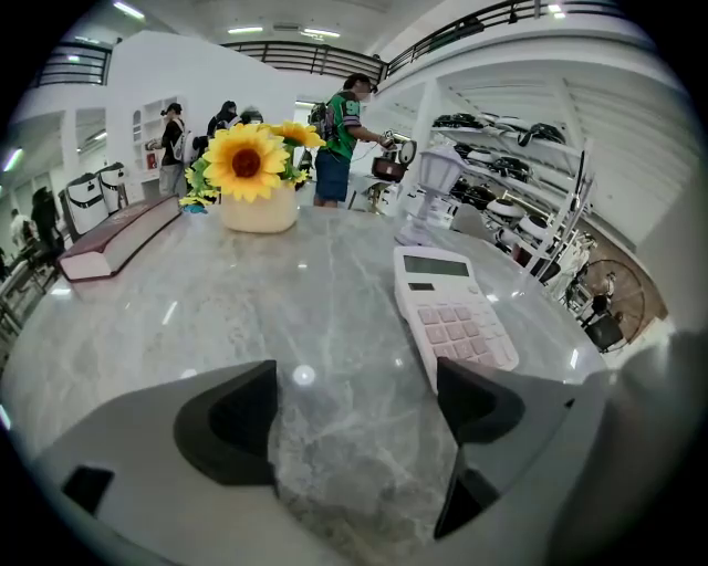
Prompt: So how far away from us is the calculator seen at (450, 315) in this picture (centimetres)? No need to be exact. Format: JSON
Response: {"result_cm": 14}

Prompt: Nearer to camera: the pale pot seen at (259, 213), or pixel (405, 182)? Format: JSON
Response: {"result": "pale pot seen at (259, 213)"}

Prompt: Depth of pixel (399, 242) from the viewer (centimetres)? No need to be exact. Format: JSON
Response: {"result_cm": 30}

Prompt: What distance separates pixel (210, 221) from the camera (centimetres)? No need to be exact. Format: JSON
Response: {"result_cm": 23}

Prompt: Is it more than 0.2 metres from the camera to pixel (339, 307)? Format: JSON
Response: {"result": false}

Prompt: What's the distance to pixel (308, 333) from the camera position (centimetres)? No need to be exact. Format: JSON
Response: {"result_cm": 12}

